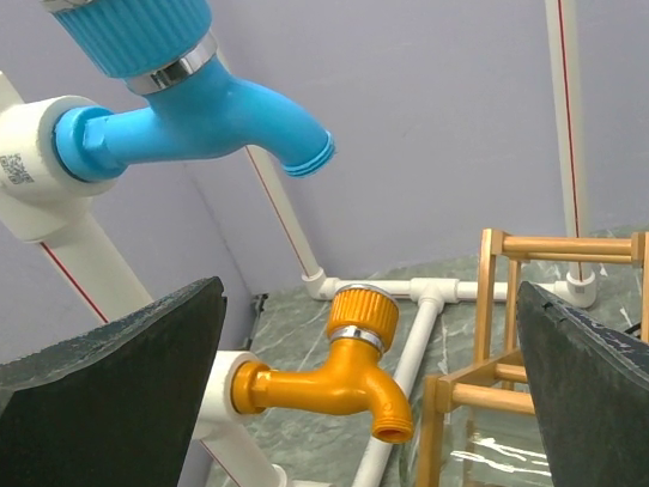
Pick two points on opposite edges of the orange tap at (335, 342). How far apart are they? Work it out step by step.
Physical span ~ 6.6 cm
Edges: (322, 412), (346, 287)
Apparent span = sqrt((346 - 322)**2 + (412 - 287)**2) = 127 px
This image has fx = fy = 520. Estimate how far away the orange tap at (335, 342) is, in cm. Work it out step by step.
Depth = focal length * physical span / apparent span = 520 * 6.6 / 127 = 27.0 cm
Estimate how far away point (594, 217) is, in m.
0.755
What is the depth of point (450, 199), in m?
0.750
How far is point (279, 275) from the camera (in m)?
0.836
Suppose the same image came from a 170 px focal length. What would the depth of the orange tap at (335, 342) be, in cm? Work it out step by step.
Depth = focal length * physical span / apparent span = 170 * 6.6 / 127 = 8.8 cm
